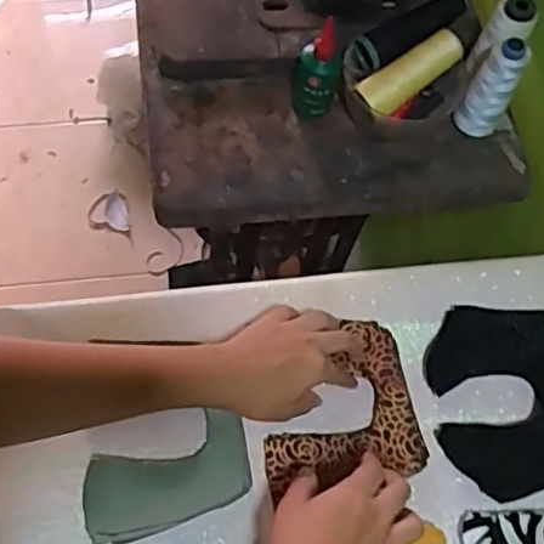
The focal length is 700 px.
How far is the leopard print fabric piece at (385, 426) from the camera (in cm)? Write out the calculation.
Edge pixels: (369, 320), (402, 475)
Actual size: about 13.4 cm
Apparent size = sqrt((402 - 369)^2 + (475 - 320)^2) = 158 px
Distance = focal length * actual size / apparent size = 700 * 13.4 / 158 = 59.4 cm
